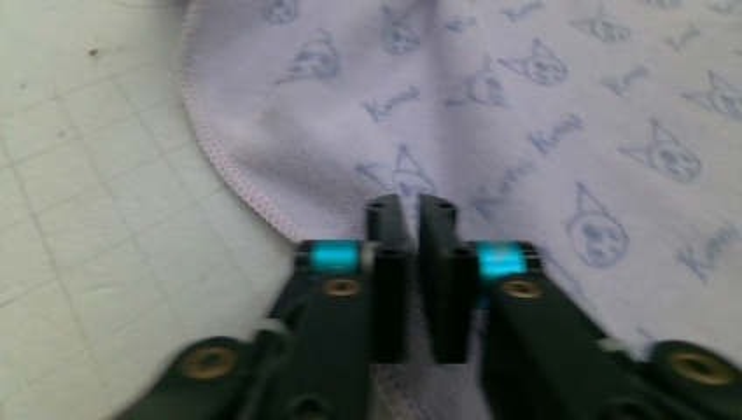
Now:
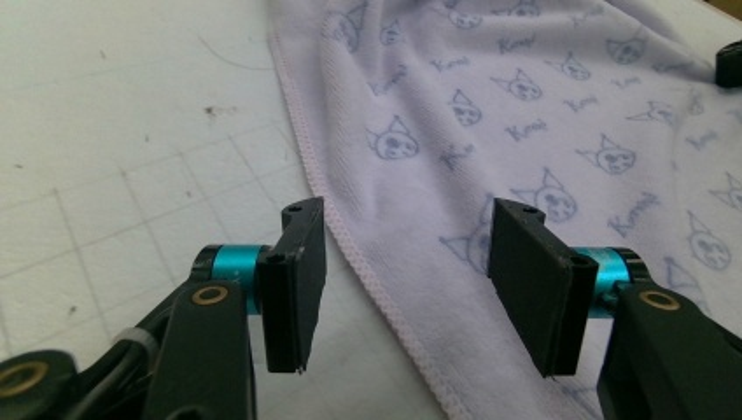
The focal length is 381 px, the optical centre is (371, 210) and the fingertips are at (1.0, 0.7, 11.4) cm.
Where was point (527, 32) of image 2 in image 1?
out of view
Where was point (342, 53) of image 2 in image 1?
out of view
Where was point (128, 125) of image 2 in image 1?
[5, 74]
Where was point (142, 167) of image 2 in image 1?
[15, 113]
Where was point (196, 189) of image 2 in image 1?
[70, 129]
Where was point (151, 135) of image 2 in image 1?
[28, 82]
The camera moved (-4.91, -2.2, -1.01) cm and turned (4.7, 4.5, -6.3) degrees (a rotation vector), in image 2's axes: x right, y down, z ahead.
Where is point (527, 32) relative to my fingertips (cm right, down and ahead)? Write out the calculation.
Same point in image 1: out of view, so can't triangulate
Depth ≈ 23.3 cm
Right of the camera = (x - centre x) * depth / focal length = (527 - 371) * 23.3 / 381 = 9.5 cm
Down from the camera = (y - centre y) * depth / focal length = (32 - 210) * 23.3 / 381 = -10.9 cm
Offset = (right, down, depth) - fingertips = (9.5, -10.9, 23.3) - (1.0, 0.7, 11.4) = (8.5, -11.6, 11.9) cm
Would closing now pinch that exact spot? no
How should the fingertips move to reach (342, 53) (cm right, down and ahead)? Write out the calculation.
Same point in image 1: out of view, so can't triangulate
Depth ≈ 18.9 cm
Right of the camera = (x - centre x) * depth / focal length = (342 - 371) * 18.9 / 381 = -1.4 cm
Down from the camera = (y - centre y) * depth / focal length = (53 - 210) * 18.9 / 381 = -7.8 cm
Offset = (right, down, depth) - fingertips = (-1.4, -7.8, 18.9) - (1.0, 0.7, 11.4) = (-2.4, -8.5, 7.5) cm
Would closing now pinch that exact spot? no
